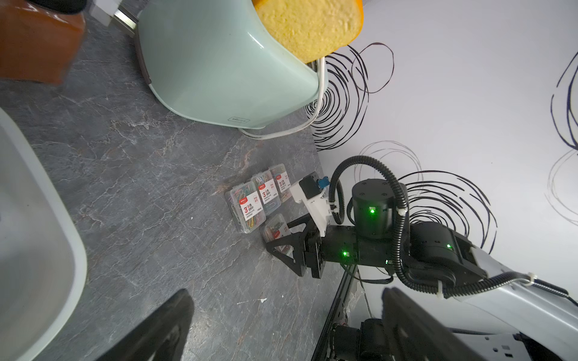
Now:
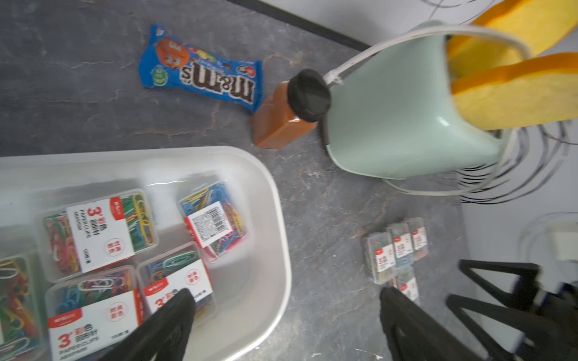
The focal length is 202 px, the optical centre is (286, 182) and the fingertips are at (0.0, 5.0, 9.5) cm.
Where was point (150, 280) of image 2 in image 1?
out of view
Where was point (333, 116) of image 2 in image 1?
[147, 45]
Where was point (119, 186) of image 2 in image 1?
out of view
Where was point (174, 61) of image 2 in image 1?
out of view
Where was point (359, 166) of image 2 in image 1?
[201, 114]
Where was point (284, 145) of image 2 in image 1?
[62, 77]
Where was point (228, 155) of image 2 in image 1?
out of view
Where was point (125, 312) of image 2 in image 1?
out of view
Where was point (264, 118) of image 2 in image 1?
out of view
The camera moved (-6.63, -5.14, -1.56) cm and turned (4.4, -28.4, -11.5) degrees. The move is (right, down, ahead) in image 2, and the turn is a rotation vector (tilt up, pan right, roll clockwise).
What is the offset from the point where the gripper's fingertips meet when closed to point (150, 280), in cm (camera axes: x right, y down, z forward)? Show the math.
In image 1: out of view, so can't triangulate
Estimated depth ≈ 16.9 cm
Right of the camera ≈ -11.5 cm
Down from the camera ≈ 7.7 cm
From the fingertips = (right, down, depth) − fingertips = (-11.5, 7.7, 16.9) − (0.0, 5.0, 9.5) = (-11.5, 2.7, 7.4) cm
Would the fingertips close on that exact spot? no
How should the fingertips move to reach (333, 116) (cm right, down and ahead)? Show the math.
In image 1: (147, 45)
Lens distortion: small
Corrected for the turn = (147, 45) rotated by (-4.4, 28.4, 11.5) degrees = (288, 73)
Shift in x = 288 − 333 = -45 px
Pixels from centre = 288 − 286 = 2 px
Depth = (focal length × move right − pixels from centre × move ahead) ÷ shift = (202 × (-6.63) − 2 × (-1.56)) ÷ (-45) = (-1339.26 − (-3.12)) ÷ (-45) = -1336.14 ÷ (-45) = 29.7 cm
Right of the camera ≈ 6.9 cm
Down from the camera ≈ -9.1 cm
From the fingertips = (right, down, depth) − fingertips = (6.9, -9.1, 29.7) − (0.0, 5.0, 9.5) = (6.9, -14.1, 20.2) cm
Would the fingertips close on that exact spot? no
